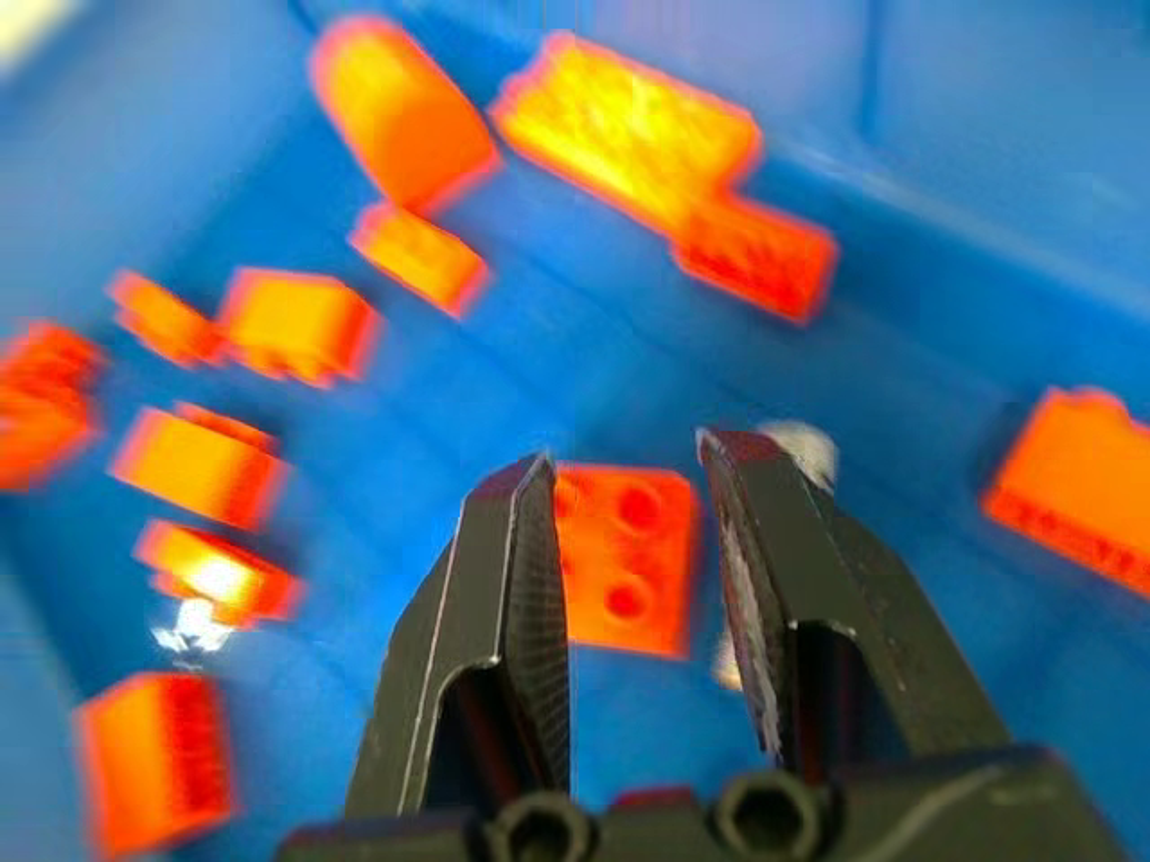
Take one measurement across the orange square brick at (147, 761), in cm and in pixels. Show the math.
True size ≈ 3.0 cm
Endpoints: (84, 772), (227, 749)
Size in the image = √((227 - 84)² + (772 - 749)²) = 145 px
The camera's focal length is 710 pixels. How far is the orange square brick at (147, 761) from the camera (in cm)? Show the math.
Distance = focal length · true size / size in the image = 710 · 3.0 / 145 = 14.7 cm
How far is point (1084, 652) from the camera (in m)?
0.120
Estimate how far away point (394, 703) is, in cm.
6.4
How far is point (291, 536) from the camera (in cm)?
17.2
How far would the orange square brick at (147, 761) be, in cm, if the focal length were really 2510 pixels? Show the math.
Distance = focal length · true size / size in the image = 2510 · 3.0 / 145 = 51.9 cm
